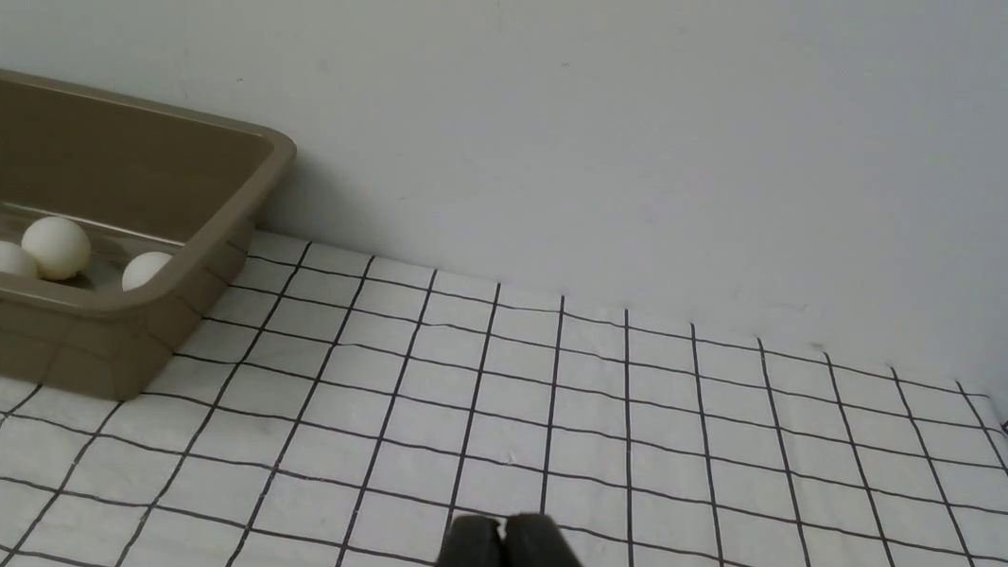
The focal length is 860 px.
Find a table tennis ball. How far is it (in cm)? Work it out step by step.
Position in the image: (54, 238)
Edge pixels: (41, 220), (75, 274)
Apparent size = √((75 - 41)² + (274 - 220)²) = 64 px
Actual size ≈ 3.9 cm
Distance from the camera = focal length · actual size / apparent size = 860 · 3.9 / 64 = 52.4 cm
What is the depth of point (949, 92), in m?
0.507
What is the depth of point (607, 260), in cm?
61.2
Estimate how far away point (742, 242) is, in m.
0.587
